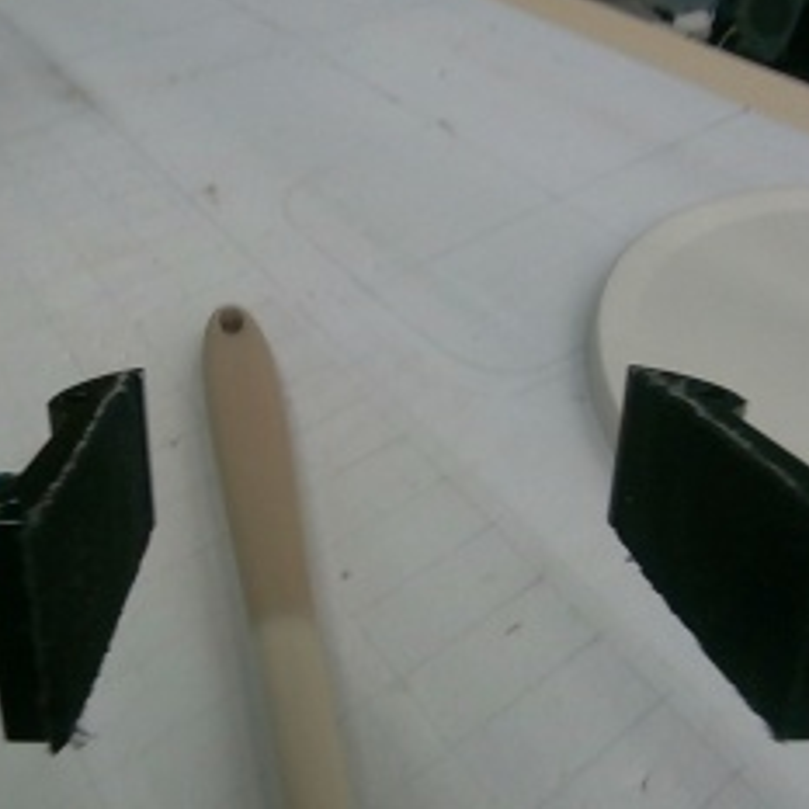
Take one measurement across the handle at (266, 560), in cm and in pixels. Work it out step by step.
Real size ~ 1.9 cm
Edge pixels: (237, 565), (308, 553)
Size in the image = sqrt((308 - 237)**2 + (565 - 553)**2) = 72 px
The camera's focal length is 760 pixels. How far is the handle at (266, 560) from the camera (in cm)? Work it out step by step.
Distance = focal length * real size / size in the image = 760 * 1.9 / 72 = 20.1 cm
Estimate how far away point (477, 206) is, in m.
0.308
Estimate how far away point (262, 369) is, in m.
0.244
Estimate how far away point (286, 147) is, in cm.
35.2
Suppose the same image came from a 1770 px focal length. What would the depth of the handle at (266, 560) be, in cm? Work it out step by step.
Distance = focal length * real size / size in the image = 1770 * 1.9 / 72 = 46.7 cm
